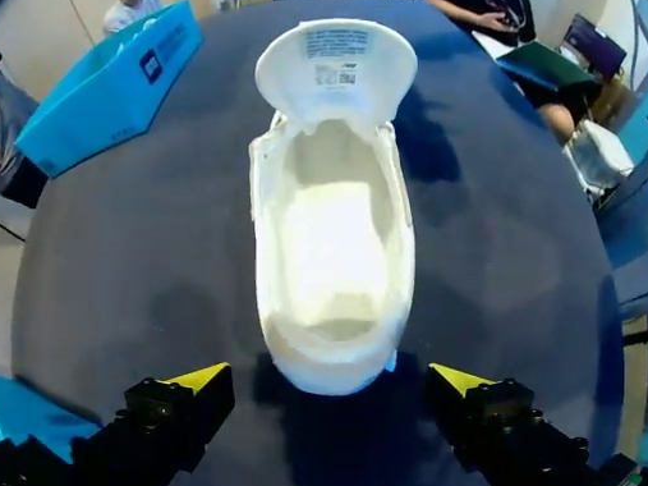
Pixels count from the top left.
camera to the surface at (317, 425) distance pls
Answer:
0.175 meters.
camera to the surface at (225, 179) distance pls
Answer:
0.274 meters.
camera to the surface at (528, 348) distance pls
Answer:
0.184 meters.
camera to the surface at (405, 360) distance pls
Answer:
0.192 meters.
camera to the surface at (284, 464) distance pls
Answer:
0.161 meters.
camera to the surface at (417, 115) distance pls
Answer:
0.303 meters.
